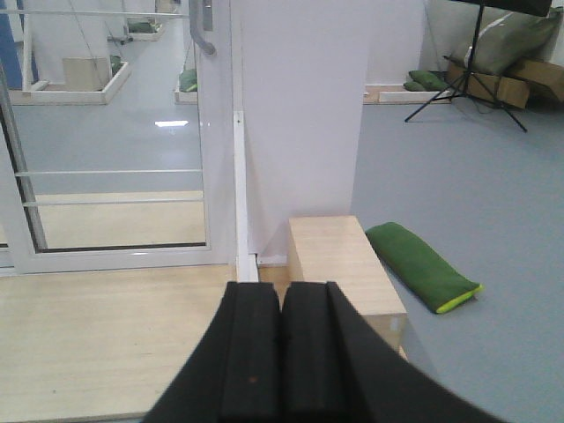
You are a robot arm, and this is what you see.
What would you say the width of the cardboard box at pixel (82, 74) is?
5.1 in
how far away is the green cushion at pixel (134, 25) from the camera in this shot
48.0 in
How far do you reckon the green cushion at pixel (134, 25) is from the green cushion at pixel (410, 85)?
124.5 in
